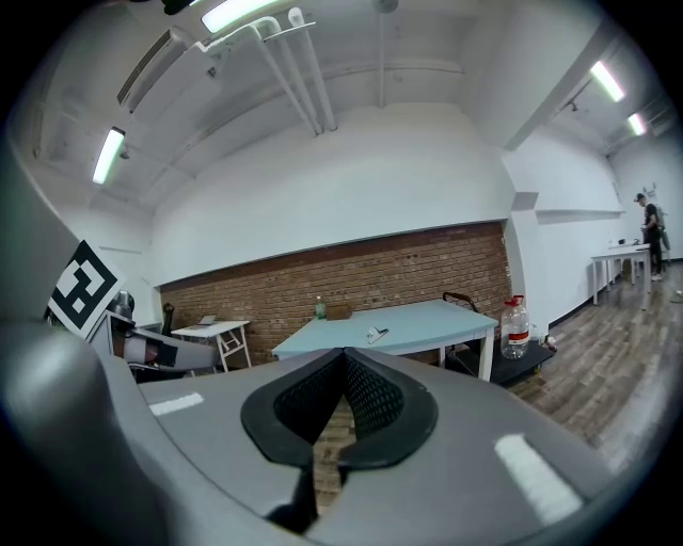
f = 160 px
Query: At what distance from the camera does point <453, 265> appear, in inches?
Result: 53 in.
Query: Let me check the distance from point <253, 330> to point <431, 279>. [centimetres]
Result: 197 cm.
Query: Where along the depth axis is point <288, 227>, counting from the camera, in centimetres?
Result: 149 cm.
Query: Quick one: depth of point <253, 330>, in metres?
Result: 1.66 m.
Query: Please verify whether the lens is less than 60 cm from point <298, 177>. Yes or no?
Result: No.
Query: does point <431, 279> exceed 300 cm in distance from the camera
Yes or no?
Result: No.
